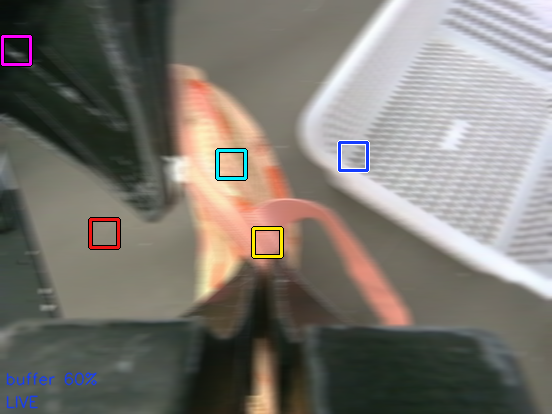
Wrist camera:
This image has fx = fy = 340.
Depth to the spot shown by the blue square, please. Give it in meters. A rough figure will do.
0.38m
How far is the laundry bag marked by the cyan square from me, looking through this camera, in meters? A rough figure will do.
0.13m
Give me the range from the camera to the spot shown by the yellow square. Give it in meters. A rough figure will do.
0.13m
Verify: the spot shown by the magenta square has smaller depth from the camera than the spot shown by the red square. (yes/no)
yes
